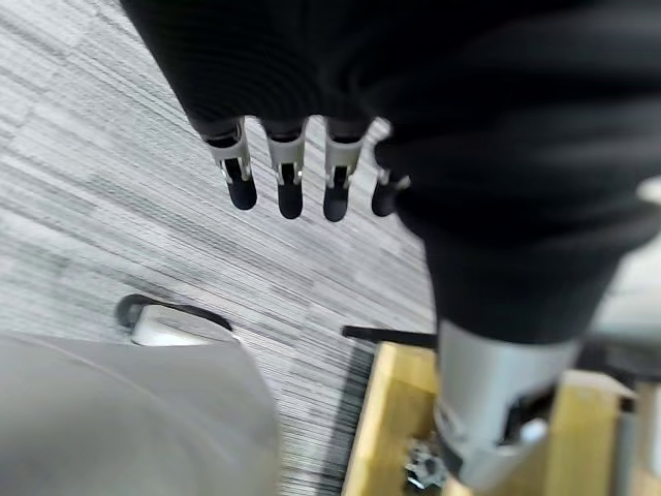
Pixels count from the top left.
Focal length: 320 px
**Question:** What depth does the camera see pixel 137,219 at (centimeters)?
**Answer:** 51.8 centimeters

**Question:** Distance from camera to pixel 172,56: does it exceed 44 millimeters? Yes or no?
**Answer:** yes

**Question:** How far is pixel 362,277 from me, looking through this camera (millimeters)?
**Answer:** 732 millimeters

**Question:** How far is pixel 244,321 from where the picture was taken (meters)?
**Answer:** 0.590 meters

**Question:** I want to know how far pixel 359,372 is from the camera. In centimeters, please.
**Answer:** 70.6 centimeters

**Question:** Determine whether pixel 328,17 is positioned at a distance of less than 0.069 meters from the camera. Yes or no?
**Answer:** yes

